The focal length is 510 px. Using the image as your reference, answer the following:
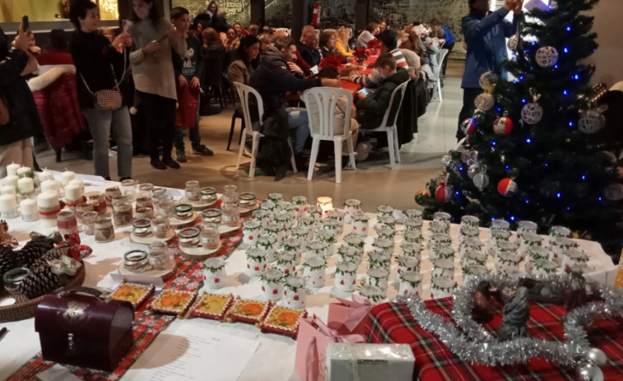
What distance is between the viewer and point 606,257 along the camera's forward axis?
193 centimetres

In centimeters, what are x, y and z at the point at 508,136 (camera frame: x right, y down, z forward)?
(103, -28, 264)

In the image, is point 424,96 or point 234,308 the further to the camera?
point 424,96

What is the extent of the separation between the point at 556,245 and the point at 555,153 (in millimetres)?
826

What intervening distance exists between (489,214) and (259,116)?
2.42 meters

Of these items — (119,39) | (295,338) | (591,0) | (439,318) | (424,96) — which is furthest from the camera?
(424,96)

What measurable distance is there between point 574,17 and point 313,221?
1.63 metres

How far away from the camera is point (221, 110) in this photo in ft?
24.8

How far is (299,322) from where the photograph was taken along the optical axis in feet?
4.34

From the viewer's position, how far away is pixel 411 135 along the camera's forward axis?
5.36 meters

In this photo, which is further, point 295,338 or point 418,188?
point 418,188

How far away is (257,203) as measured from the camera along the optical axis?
2.30 m

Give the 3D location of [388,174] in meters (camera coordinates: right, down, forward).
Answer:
(0.73, -0.15, 4.84)

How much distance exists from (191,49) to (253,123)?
3.60ft

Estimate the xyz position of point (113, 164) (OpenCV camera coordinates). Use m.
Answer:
(-1.90, -0.25, 4.88)

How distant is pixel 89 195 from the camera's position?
236 centimetres

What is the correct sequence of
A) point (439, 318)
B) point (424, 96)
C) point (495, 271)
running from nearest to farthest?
point (439, 318), point (495, 271), point (424, 96)

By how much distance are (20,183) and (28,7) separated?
18.6 ft

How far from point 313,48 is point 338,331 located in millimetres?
5556

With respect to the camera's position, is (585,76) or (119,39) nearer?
(585,76)

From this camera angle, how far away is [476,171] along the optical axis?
2740mm

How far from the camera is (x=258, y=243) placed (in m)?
1.80

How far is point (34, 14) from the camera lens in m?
6.86
